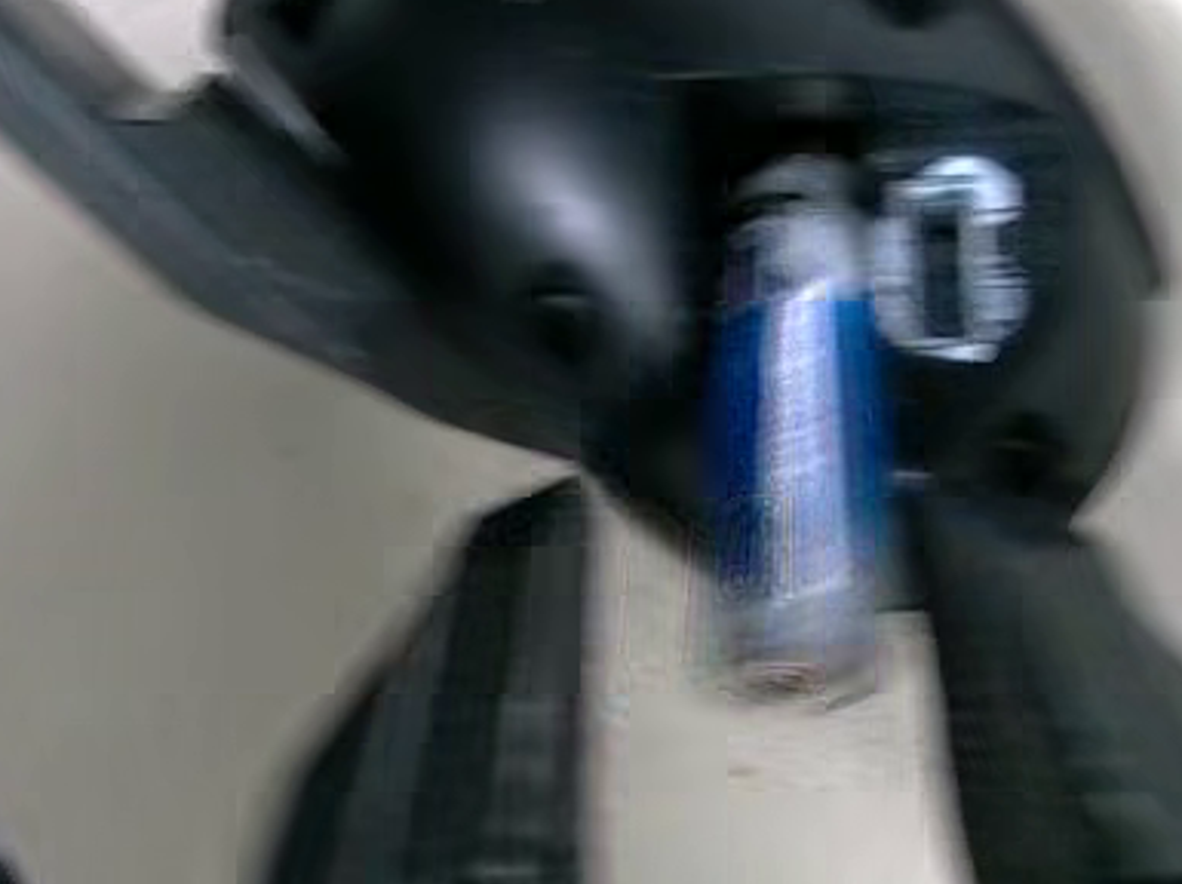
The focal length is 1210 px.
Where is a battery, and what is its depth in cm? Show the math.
Pixel: (796, 415)
Opposite edges: (707, 426), (888, 426)
Size in pixels = 888 - 707 = 181 px
True size ~ 1.5 cm
Depth = focal length * true size / size in pixels = 1210 * 1.5 / 181 = 10.0 cm
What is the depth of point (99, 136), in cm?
9.6
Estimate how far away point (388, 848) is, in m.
0.062
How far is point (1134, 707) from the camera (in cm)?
6.8
